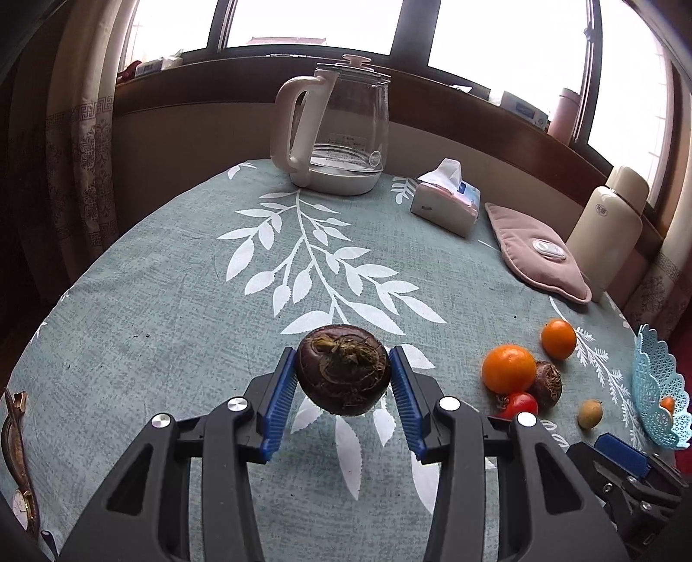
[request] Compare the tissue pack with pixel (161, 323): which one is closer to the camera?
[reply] pixel (161, 323)
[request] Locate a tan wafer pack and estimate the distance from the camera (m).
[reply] not visible
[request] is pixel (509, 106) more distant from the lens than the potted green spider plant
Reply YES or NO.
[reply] no potted green spider plant in view
